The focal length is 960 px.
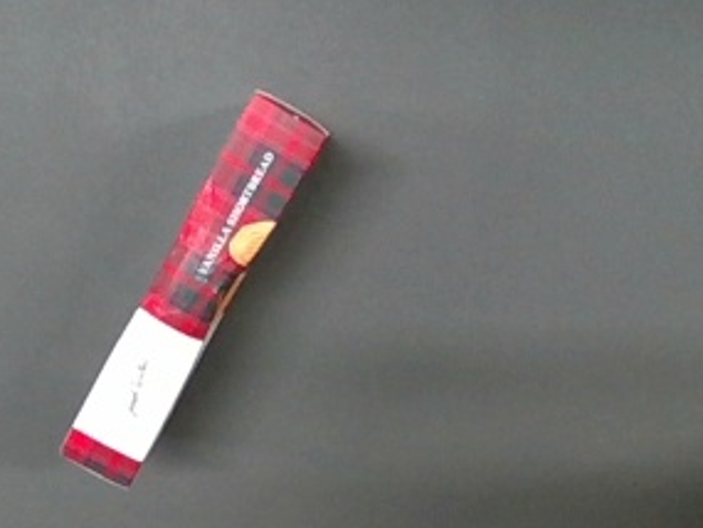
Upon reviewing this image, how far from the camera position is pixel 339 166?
0.541 metres

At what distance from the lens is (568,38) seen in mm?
539

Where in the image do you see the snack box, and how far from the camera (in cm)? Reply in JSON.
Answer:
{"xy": [198, 287], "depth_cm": 46.8}

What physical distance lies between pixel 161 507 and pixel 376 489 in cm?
13.1

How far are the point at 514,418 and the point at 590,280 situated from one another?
0.303 feet

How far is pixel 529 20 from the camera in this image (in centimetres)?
53.6

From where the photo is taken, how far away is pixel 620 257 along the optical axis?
0.561 meters

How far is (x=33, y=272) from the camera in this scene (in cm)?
53.9

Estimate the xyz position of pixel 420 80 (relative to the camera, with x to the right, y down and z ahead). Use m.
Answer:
(0.037, -0.099, 0.537)

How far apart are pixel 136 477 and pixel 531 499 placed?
0.240 metres

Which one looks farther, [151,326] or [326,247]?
[326,247]

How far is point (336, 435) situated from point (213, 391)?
0.078 m

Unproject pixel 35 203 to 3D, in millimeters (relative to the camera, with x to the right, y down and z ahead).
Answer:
(-178, -34, 532)

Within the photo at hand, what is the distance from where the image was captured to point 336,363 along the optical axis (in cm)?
56.0

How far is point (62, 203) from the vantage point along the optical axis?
21.02 inches

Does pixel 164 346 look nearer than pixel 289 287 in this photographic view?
Yes

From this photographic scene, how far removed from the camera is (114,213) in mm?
537
